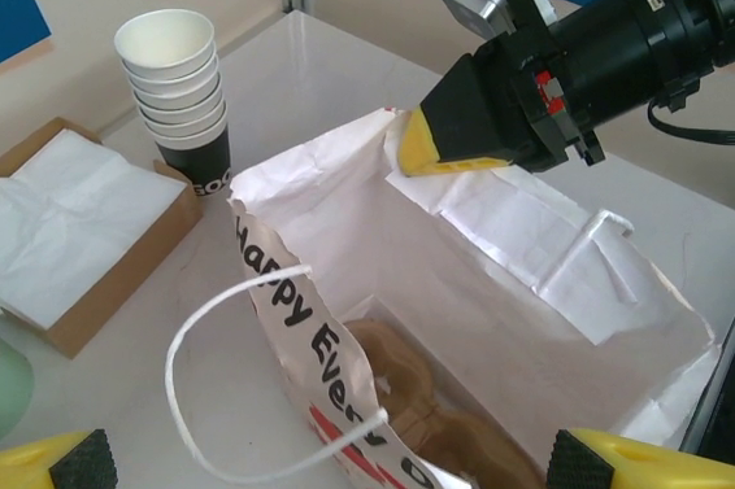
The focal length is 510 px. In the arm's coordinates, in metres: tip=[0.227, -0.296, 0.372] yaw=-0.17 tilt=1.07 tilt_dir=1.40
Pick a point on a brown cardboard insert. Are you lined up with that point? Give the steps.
Brown cardboard insert: at (482, 455)
Spot straight below the gripper: below the image
Offset right in the image ≈ 0.113 m
Offset up in the image ≈ 0.078 m
Image right, in the arm's axes = (cos(yaw), sin(yaw)) = (cos(-0.17), sin(-0.17)) = (0.986, -0.169)
Image up, in the arm's axes = (-sin(yaw), cos(yaw)) = (0.169, 0.986)
Move = offset right · image right + offset up · image up = 0.113 · (0.986, -0.169) + 0.078 · (0.169, 0.986) = (0.125, 0.058) m
Target = tip + move = (0.227, -0.296) + (0.125, 0.058) = (0.352, -0.238) m
Distance to move = √(0.125² + 0.058²) = 0.138 m
Lined up (within 0.02 m)? 0.138 ≥ 0.02, so no
